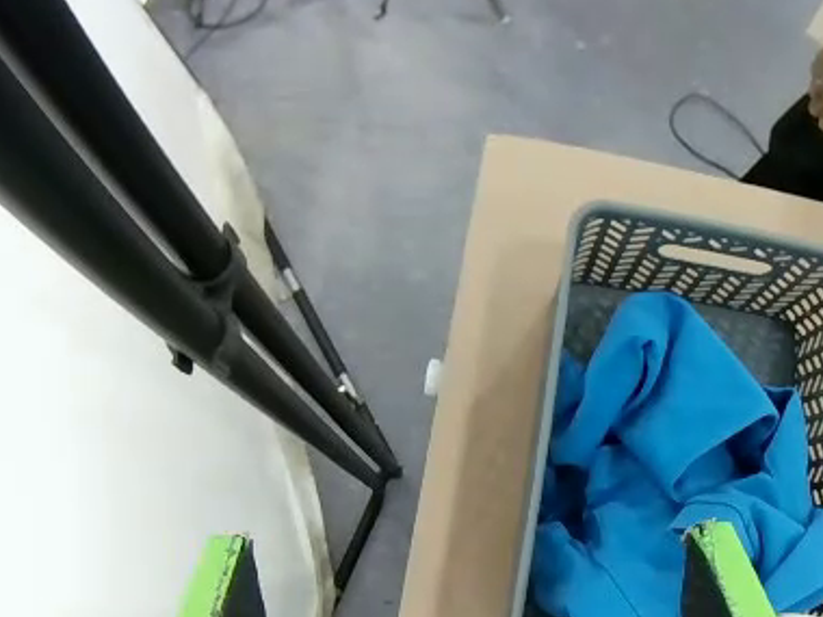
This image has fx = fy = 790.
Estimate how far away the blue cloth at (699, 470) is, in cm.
50.4
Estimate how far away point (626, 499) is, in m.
0.471
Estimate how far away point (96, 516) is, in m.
0.574
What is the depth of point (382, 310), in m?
1.472
